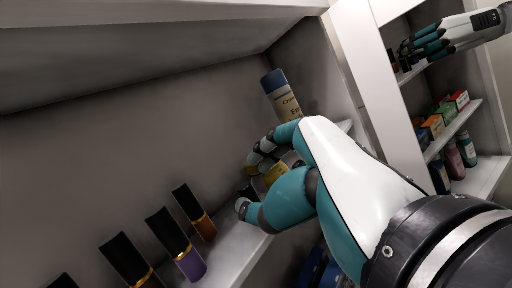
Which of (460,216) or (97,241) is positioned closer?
(460,216)

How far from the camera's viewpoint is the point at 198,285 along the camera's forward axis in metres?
0.158

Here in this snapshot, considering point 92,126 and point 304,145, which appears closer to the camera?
point 304,145

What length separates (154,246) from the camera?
0.218 m

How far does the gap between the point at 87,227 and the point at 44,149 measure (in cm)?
8.8

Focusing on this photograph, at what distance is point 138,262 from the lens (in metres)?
0.154

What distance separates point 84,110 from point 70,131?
2.7cm

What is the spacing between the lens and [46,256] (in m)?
0.165

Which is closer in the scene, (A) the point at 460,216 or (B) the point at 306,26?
(A) the point at 460,216

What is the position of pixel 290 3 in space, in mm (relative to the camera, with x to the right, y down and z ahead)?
(43, -177, 227)

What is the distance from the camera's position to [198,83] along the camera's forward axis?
297 millimetres

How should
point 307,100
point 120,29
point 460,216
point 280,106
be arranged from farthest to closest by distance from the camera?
point 307,100, point 280,106, point 120,29, point 460,216

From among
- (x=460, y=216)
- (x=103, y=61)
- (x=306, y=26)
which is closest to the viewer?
(x=460, y=216)

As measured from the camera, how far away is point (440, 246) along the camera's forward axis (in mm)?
47

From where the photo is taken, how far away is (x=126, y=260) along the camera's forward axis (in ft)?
0.485

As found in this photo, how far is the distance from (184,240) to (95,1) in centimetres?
17.6

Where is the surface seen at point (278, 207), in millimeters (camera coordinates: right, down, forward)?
(13, 37, 105)

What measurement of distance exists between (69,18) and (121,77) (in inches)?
4.93

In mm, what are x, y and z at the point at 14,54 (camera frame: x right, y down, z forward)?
(-155, -58, 116)

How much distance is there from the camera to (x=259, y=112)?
37.4cm

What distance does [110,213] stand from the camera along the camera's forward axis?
0.651 ft

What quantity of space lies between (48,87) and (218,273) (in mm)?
225

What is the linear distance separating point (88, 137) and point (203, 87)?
166 millimetres
